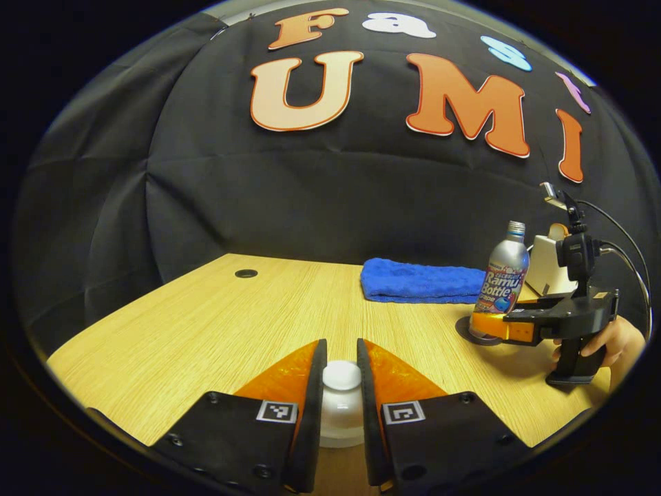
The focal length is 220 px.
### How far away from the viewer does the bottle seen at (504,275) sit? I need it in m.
About 0.221 m from the camera.

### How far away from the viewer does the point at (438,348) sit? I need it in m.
About 0.254 m from the camera.

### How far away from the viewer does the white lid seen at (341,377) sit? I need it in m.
About 0.100 m from the camera.

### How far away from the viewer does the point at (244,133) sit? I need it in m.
About 0.495 m from the camera.

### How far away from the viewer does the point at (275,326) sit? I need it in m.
About 0.315 m from the camera.

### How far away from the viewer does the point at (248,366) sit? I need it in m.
About 0.214 m from the camera.

